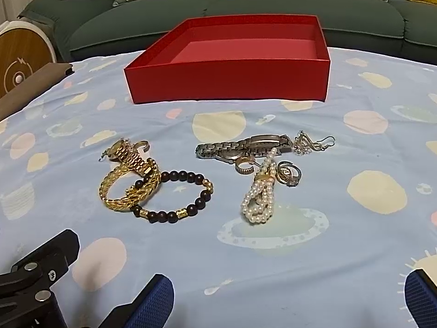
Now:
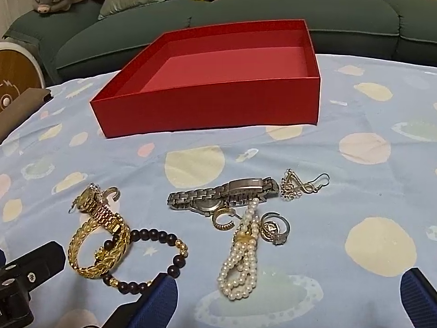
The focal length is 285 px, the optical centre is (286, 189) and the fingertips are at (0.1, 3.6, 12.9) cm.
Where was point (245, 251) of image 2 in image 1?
[264, 187]
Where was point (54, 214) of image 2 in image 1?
[84, 163]
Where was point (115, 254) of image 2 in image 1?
[146, 189]
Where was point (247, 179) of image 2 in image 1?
[267, 135]
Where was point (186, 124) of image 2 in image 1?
[210, 94]
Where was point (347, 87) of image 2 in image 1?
[352, 74]
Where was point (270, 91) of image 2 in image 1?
[288, 69]
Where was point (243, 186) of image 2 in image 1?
[263, 140]
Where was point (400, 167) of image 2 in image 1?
[396, 138]
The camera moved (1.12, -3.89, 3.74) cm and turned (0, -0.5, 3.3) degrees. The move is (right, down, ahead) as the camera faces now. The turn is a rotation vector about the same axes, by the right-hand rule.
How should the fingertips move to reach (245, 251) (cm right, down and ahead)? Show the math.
Same point in image 1: (264, 187)
Lens distortion: small
Without the rotation = (264, 187) rotated by (0, 0.5, -3.3) degrees = (266, 188)
Parallax in y = 188 - 251 = -63 px
Pixels from centre = 188 - 189 = -1 px
Depth = (focal length * move down - pixels from centre * move ahead) / parallax = (285 * (-3.89) - (-1) * 3.74) / (-63) = (-1108.65 - (-3.74)) / (-63) = -1104.91 / (-63) = 17.5 cm
Right of the camera = (x - centre x) * depth / focal length = (245 - 286) * 17.5 / 285 = -2.5 cm
Down from the camera = (y - centre y) * depth / focal length = (251 - 189) * 17.5 / 285 = 3.8 cm
Offset = (right, down, depth) - fingertips = (-2.5, 3.8, 17.5) - (0.1, 3.6, 12.9) = (-2.6, 0.2, 4.6) cm
Would the fingertips close on that exact spot? no
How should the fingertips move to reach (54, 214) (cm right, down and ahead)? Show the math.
Same point in image 1: (84, 163)
Lens distortion: too large to triangulate
Estimated depth ~ 20.2 cm
Right of the camera ~ -21.9 cm
Down from the camera ~ 2.4 cm
Offset = (right, down, depth) - fingertips = (-21.9, 2.4, 20.2) - (0.1, 3.6, 12.9) = (-22.0, -1.2, 7.3) cm
Would the fingertips close on that exact spot? no
